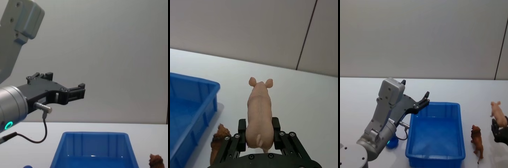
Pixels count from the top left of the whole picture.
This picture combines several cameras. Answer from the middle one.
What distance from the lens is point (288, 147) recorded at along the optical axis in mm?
131

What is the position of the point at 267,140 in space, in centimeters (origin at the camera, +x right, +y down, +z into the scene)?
(1.4, 5.7, 14.6)

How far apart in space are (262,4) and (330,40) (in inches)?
9.82

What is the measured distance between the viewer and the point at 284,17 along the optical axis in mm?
469

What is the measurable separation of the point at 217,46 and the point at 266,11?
227mm

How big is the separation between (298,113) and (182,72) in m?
0.380

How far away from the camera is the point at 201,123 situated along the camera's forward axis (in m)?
0.283

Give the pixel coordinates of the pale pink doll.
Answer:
(259, 108)

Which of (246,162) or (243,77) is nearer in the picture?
(246,162)

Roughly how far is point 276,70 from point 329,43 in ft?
0.656

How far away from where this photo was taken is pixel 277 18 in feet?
1.555

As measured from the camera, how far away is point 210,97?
29.2 centimetres

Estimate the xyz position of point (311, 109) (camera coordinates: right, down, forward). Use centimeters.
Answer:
(15.7, 6.9, 39.3)

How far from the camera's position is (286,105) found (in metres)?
0.396

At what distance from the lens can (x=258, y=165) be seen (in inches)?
4.07

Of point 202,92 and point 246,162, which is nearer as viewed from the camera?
point 246,162

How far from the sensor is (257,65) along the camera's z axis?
0.555 metres

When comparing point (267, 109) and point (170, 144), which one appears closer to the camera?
point (267, 109)
